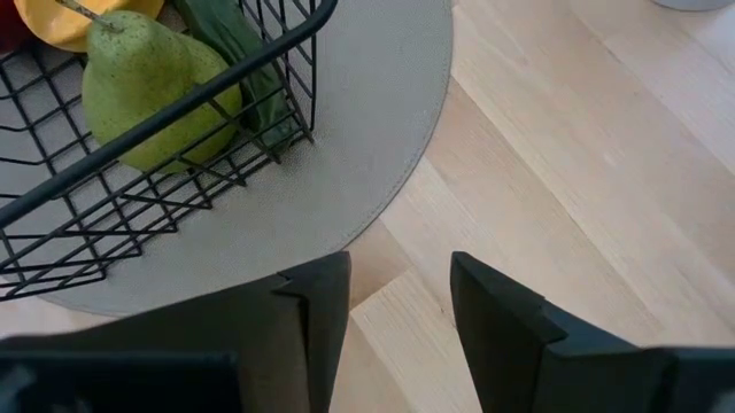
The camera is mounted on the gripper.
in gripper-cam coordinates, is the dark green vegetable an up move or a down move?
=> up
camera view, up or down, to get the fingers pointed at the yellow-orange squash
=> up
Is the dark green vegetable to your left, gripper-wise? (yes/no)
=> yes
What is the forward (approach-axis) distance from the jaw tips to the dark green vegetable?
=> 15.2 cm
